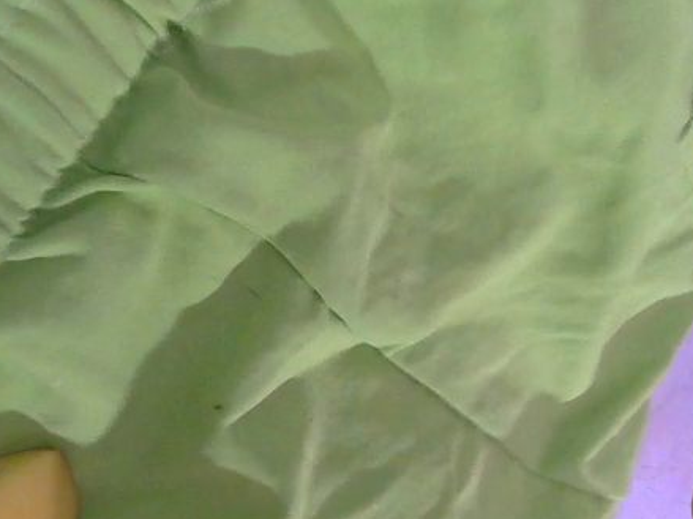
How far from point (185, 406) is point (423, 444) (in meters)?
0.06

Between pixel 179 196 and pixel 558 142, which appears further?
pixel 558 142

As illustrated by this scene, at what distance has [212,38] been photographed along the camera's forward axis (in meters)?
0.10

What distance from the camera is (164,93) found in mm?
92

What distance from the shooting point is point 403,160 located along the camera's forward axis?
0.12m

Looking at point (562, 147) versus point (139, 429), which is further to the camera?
point (562, 147)

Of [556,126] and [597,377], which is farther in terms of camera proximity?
[597,377]

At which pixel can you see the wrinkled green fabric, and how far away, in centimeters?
(357,218), 11.4 centimeters

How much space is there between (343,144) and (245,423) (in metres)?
0.05

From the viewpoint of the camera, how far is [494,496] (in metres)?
0.15

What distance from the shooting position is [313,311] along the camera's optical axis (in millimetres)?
114

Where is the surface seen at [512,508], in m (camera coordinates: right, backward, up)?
(0.041, -0.152, -0.062)

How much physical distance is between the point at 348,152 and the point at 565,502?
0.11m

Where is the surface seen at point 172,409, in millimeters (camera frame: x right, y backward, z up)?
(-29, -107, -25)

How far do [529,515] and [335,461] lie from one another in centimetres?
6.1

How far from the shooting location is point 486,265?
0.426ft

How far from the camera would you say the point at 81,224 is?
8.9 cm

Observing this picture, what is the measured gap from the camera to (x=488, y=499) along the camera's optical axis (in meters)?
0.15
